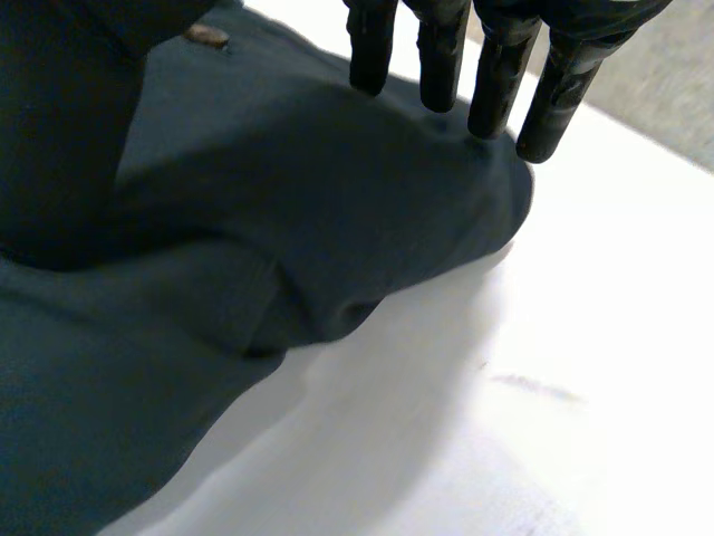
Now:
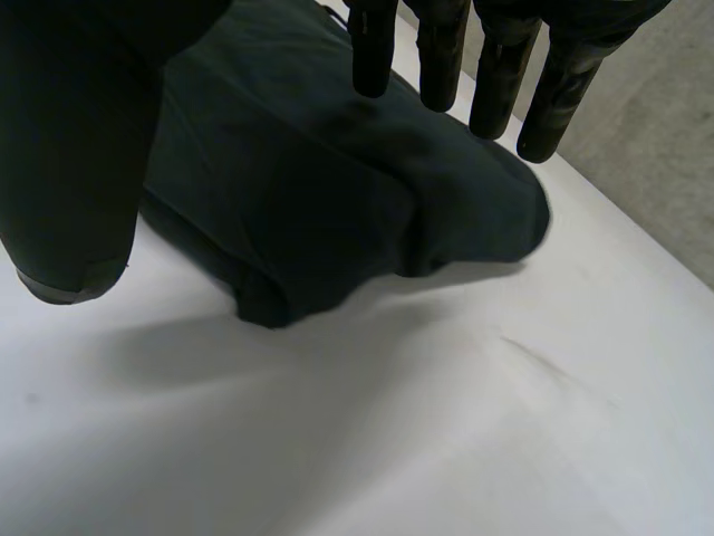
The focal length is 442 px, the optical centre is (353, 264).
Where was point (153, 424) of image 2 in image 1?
out of view
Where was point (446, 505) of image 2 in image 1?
out of view
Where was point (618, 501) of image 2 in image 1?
out of view
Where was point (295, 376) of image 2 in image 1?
out of view
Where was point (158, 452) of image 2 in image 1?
out of view
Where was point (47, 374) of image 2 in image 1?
out of view
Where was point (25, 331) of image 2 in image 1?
out of view
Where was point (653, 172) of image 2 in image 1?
[648, 69]
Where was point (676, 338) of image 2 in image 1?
out of view
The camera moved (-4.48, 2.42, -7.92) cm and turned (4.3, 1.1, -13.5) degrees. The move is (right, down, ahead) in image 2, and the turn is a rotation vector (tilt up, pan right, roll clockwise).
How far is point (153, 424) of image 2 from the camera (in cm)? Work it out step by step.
In image 1: out of view, so can't triangulate
Estimated depth ~ 12.4 cm
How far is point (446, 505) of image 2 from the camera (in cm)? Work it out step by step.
In image 1: out of view, so can't triangulate
Estimated depth ~ 15.1 cm
